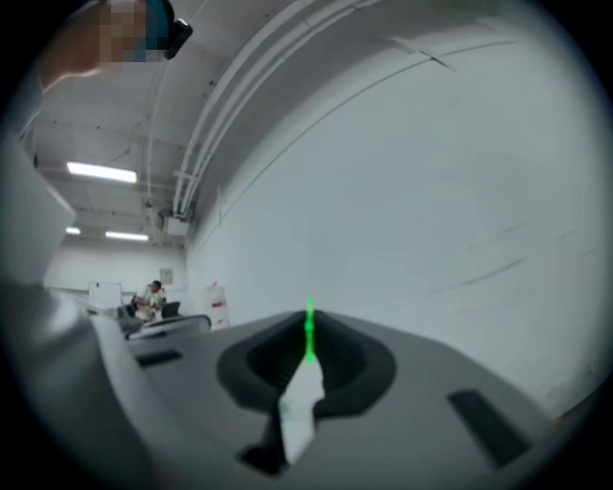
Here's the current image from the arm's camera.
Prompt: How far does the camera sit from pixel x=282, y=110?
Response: roughly 1.039 meters

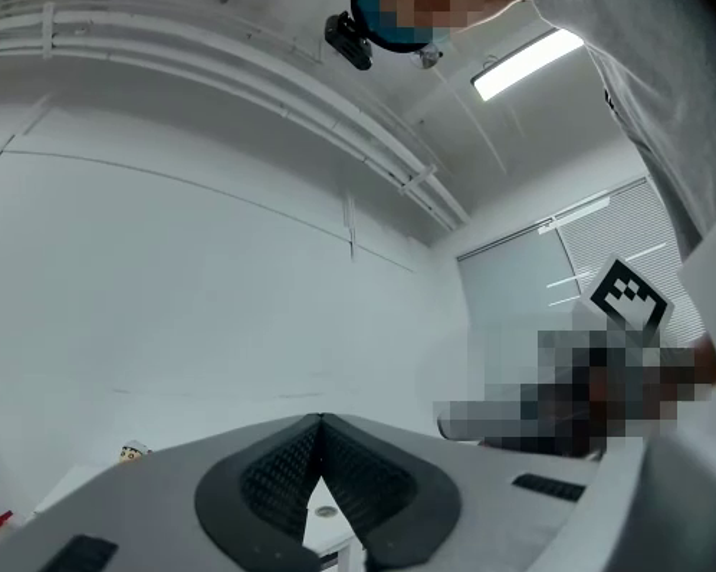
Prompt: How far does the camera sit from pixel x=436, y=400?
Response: roughly 1.765 meters

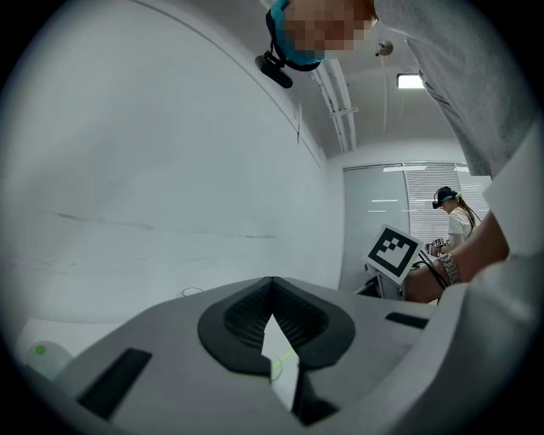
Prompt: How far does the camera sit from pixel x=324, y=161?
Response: roughly 2.038 meters

